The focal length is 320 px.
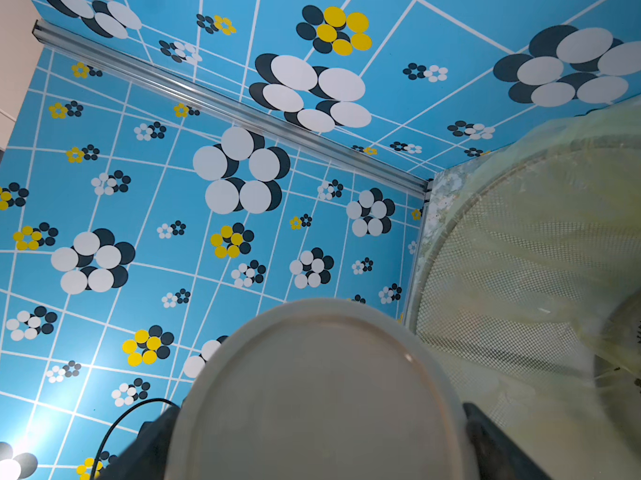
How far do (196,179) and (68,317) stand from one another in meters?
0.40

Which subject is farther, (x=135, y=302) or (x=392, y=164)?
(x=392, y=164)

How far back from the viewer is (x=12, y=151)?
0.64 m

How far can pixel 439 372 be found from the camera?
0.280 ft

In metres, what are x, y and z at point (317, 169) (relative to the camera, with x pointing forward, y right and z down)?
(0.847, -0.008, -0.177)

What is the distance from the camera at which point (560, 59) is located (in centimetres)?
44.2

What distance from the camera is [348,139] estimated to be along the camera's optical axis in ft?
2.60

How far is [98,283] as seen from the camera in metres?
0.68

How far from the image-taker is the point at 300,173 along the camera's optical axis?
2.728 ft

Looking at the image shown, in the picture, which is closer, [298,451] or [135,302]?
[298,451]

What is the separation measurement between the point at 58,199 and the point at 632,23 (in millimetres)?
980

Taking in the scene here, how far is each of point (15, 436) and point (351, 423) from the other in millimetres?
898

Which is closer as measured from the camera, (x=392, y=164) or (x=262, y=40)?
(x=262, y=40)

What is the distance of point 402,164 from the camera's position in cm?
84.6

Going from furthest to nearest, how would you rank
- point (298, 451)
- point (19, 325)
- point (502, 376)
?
point (19, 325) > point (502, 376) > point (298, 451)

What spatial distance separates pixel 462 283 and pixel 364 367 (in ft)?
0.97

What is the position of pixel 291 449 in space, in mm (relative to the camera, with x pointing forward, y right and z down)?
(82, -8, 51)

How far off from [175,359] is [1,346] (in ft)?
1.10

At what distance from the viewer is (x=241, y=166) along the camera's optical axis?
2.568ft

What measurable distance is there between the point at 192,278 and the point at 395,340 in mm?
735

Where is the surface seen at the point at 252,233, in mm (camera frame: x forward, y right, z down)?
(789, -170, -16)

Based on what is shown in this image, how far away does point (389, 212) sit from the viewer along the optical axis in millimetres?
917

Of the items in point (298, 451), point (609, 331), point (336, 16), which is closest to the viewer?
point (298, 451)
